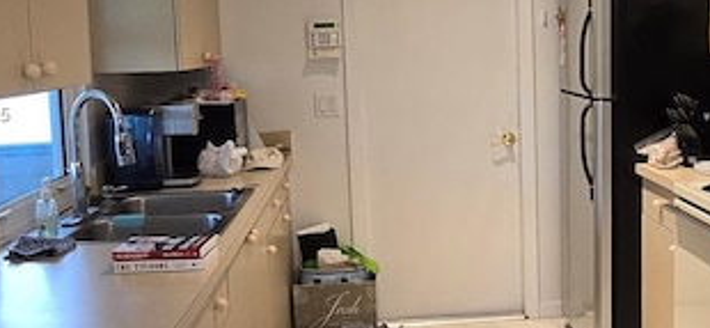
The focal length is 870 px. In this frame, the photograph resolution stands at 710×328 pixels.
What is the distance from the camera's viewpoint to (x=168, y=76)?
415cm

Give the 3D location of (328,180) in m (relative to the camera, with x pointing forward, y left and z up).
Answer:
(4.15, 0.12, -0.07)

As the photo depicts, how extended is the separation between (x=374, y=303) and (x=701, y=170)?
5.15 feet

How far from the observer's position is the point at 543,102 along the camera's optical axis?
405 cm

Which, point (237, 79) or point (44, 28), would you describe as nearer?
point (44, 28)

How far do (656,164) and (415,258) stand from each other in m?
1.45

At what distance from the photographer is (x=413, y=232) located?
4.22 m

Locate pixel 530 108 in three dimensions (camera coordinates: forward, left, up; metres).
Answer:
(4.06, -0.83, 0.26)

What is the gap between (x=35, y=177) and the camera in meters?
3.01

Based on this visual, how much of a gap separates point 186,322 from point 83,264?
0.53 m

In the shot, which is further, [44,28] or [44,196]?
[44,196]

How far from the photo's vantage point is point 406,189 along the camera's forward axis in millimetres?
4194

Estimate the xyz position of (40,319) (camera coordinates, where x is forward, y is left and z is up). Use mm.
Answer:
(1742, 589, -292)

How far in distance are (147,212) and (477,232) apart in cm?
174

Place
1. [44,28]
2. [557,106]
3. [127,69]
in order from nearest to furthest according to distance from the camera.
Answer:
[44,28], [127,69], [557,106]

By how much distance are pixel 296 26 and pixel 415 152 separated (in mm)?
814

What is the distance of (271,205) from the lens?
3.31 meters

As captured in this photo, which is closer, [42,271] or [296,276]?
[42,271]

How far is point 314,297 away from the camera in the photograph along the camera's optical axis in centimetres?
390

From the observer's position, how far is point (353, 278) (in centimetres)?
392

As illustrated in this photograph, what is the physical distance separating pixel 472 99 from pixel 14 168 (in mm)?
2072

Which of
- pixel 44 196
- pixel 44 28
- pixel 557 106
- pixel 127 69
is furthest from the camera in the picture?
pixel 557 106

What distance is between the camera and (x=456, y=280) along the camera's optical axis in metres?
4.25
